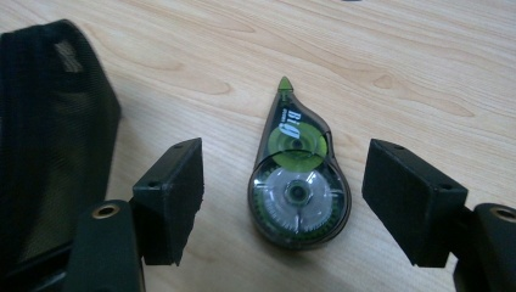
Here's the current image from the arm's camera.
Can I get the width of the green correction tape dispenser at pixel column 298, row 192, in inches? 1.8 inches
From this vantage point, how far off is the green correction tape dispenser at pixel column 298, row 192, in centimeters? 12.5 centimeters
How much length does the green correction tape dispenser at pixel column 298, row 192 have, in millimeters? 76 millimeters
